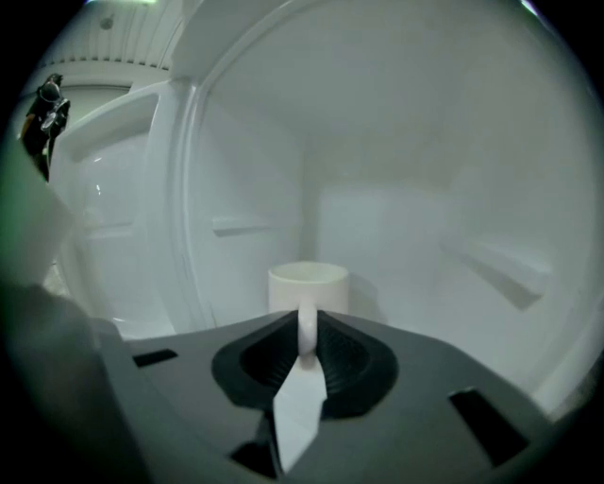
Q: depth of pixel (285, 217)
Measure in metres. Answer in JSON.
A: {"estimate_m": 0.205}
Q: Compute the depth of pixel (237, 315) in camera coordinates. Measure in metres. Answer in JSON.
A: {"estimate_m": 0.160}
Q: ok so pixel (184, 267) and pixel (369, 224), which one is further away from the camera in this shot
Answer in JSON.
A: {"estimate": "pixel (369, 224)"}
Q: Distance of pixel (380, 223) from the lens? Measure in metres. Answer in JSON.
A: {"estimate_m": 0.165}
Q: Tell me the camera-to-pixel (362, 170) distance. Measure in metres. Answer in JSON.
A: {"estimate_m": 0.171}
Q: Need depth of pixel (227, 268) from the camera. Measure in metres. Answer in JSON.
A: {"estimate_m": 0.147}
